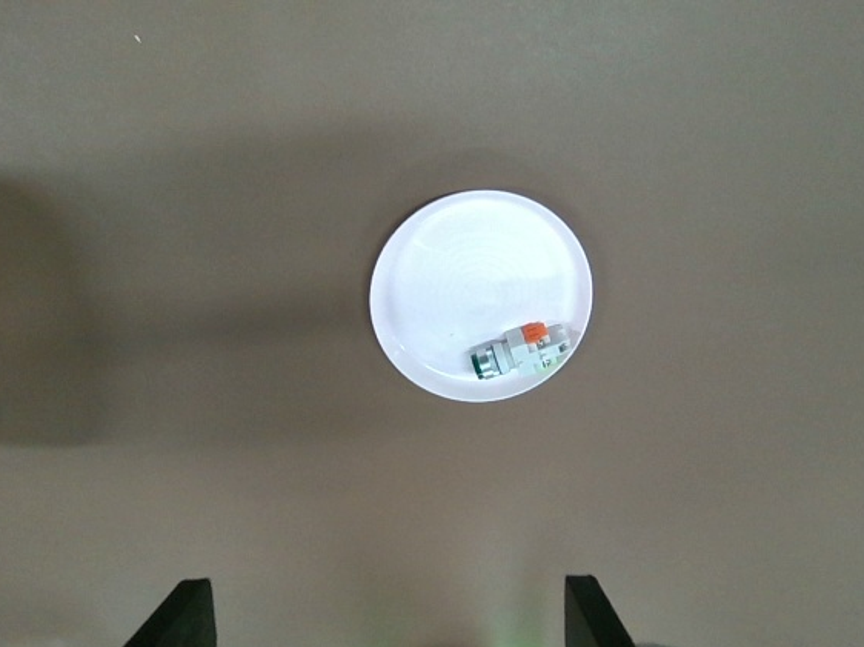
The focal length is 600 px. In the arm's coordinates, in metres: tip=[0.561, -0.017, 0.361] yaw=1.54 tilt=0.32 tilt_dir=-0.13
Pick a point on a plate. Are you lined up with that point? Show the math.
Plate: at (481, 265)
Spot straight below the gripper: (424, 257)
Error right in the picture ≈ 0.048 m
Error up in the picture ≈ -0.008 m
Picture right, in the arm's axes = (cos(yaw), sin(yaw)) = (cos(1.54), sin(1.54)) = (0.031, 1.000)
Picture up, in the arm's axes = (-sin(yaw), cos(yaw)) = (-1.000, 0.031)
Move = error right × picture right + error up × picture up = 0.048 × (0.031, 1.000) + (-0.008) × (-1.000, 0.031) = (0.009, 0.048) m
Target = tip + move = (0.561, -0.017) + (0.009, 0.048) = (0.570, 0.031) m
Length of the move = √(0.009² + 0.048²) = 0.049 m
Lined up (within 0.02 m)? 0.049 ≥ 0.02, so no
